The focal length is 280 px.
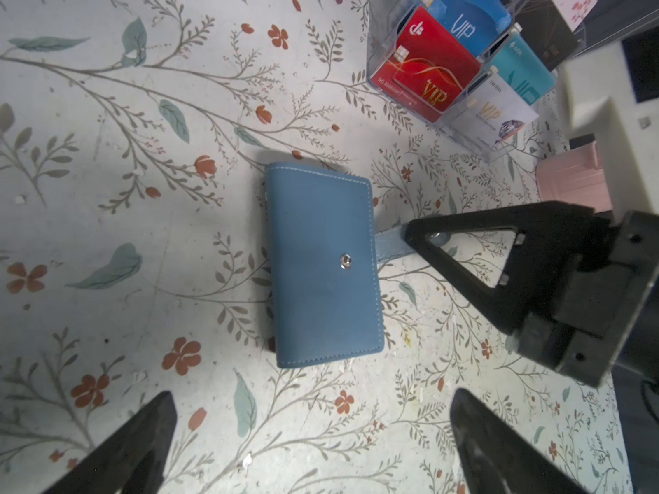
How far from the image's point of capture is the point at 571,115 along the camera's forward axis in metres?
0.14

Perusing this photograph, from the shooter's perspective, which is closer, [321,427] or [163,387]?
[163,387]

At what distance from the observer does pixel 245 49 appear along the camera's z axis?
176 mm

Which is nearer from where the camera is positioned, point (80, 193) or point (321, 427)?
point (80, 193)

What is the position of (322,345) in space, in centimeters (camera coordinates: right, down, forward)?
(-0.4, 5.0, 15.1)

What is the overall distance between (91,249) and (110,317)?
0.03 meters

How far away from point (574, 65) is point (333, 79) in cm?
14.4

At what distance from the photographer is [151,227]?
131mm

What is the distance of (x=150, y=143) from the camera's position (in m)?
0.14

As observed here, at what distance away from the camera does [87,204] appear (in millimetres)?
117

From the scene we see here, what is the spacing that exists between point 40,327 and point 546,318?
0.22 meters

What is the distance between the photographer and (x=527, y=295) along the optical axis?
0.15 meters

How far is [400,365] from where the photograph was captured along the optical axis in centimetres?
21.6

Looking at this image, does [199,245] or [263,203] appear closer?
[199,245]

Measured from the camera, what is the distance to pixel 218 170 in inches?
6.09

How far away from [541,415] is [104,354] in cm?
42.3

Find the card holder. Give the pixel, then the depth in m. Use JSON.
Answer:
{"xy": [323, 264], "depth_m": 0.159}

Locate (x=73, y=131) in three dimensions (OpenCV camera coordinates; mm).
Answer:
(-116, -49, 118)
